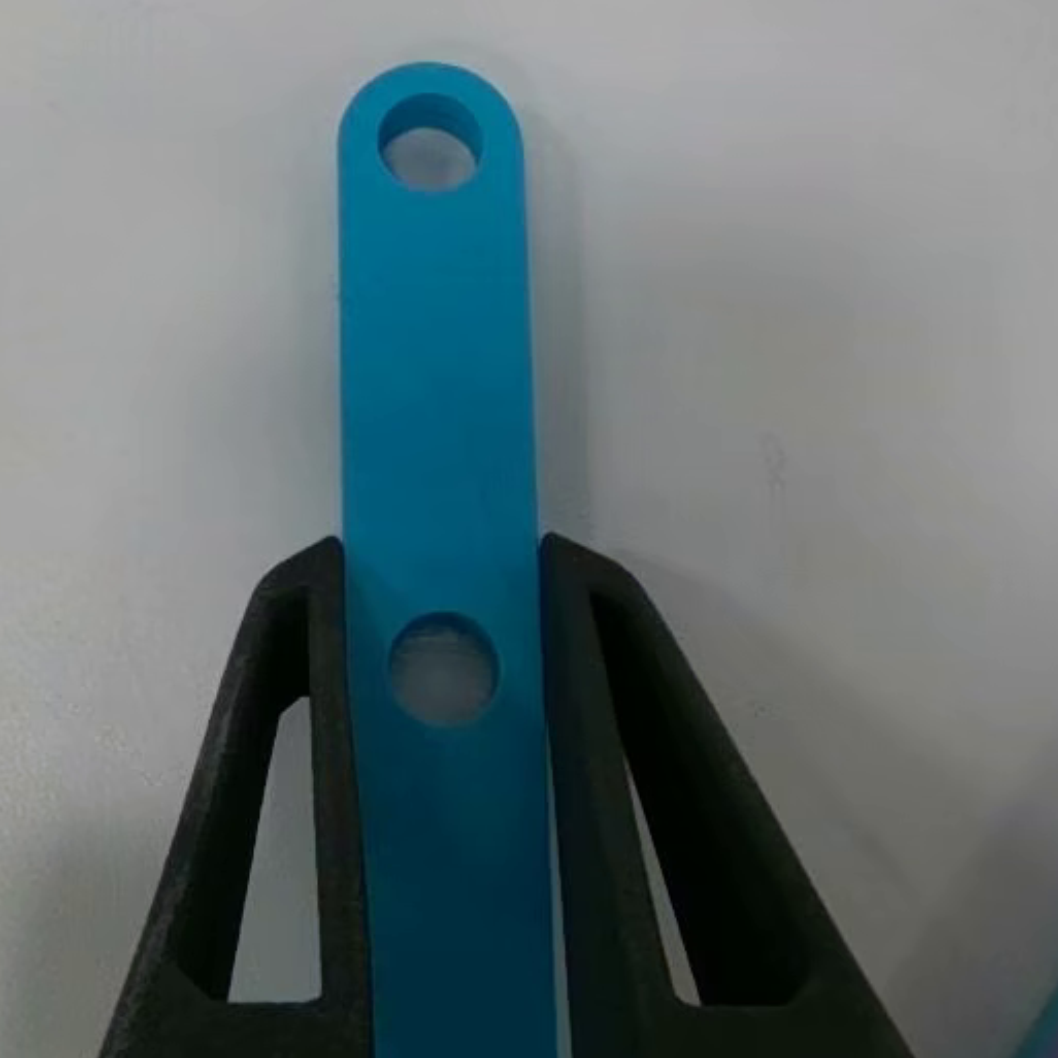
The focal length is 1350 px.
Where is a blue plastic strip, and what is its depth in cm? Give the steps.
Pixel: (440, 413)
Edges: (350, 657), (539, 649)
Apparent span = √((539 - 350)² + (657 - 649)²) = 189 px
Actual span ≈ 1.6 cm
Distance = focal length × actual span / apparent span = 1350 × 1.6 / 189 = 11.4 cm
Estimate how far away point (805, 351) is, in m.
0.13
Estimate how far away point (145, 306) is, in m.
0.13
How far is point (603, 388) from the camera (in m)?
0.13
